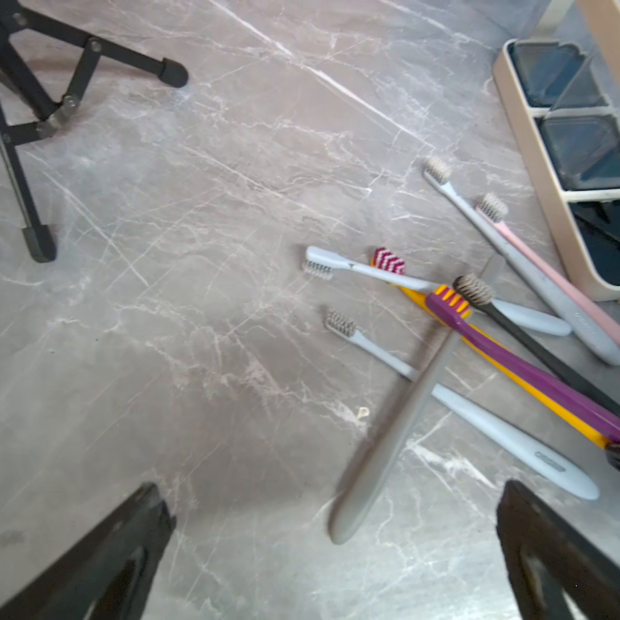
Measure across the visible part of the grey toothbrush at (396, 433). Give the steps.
Real span ~ 13.6 cm
Edge pixels: (333, 541), (457, 332)
Apparent span = sqrt((457 - 333)**2 + (541 - 332)**2) = 243 px
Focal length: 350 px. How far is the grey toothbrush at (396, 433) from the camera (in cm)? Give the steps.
Distance = focal length * real span / apparent span = 350 * 13.6 / 243 = 19.6 cm
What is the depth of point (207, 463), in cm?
19.5
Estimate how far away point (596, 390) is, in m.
0.222
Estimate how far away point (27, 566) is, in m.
0.173
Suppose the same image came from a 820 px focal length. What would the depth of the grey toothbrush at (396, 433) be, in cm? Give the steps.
Distance = focal length * real span / apparent span = 820 * 13.6 / 243 = 45.9 cm
